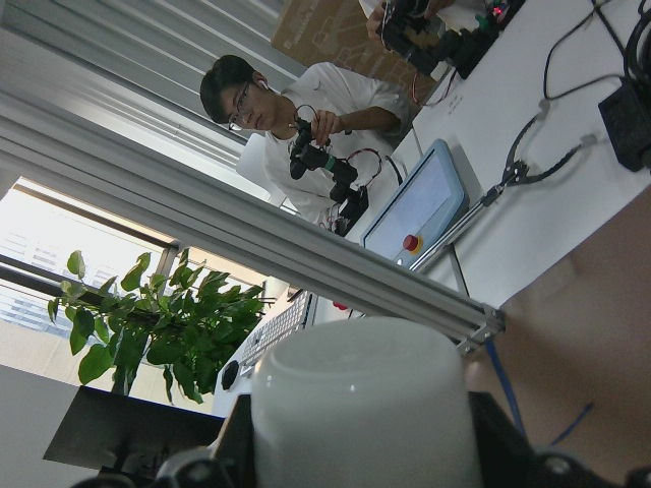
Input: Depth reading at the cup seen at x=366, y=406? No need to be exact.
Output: 105 millimetres.
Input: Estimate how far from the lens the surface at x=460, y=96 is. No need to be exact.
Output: 990 millimetres.
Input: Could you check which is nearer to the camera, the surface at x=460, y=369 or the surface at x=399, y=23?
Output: The surface at x=460, y=369.
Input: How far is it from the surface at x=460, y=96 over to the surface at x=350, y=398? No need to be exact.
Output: 987 millimetres.
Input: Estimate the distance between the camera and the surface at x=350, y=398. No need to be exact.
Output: 105 millimetres.
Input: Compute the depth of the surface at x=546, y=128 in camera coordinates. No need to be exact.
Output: 717 millimetres.
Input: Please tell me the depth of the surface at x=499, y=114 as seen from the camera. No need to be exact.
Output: 837 millimetres.
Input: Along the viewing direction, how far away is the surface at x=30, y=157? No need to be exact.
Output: 378 millimetres.
